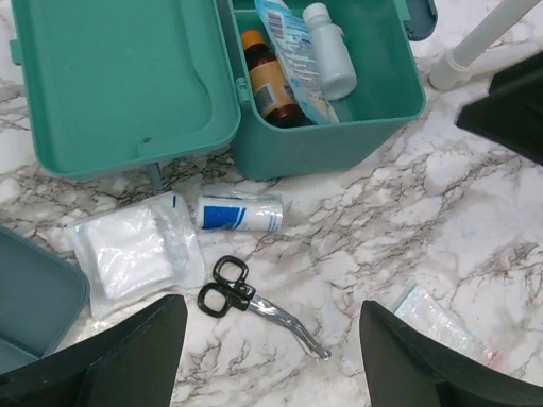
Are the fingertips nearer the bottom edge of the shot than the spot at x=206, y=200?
Yes.
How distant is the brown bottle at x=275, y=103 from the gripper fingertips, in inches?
11.7 inches.
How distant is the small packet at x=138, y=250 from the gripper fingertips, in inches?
10.2 inches.
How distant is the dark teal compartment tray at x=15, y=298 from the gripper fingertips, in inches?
12.3 inches.
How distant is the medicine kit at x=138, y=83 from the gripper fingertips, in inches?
11.3 inches.
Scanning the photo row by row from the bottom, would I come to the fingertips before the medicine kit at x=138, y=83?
Yes.
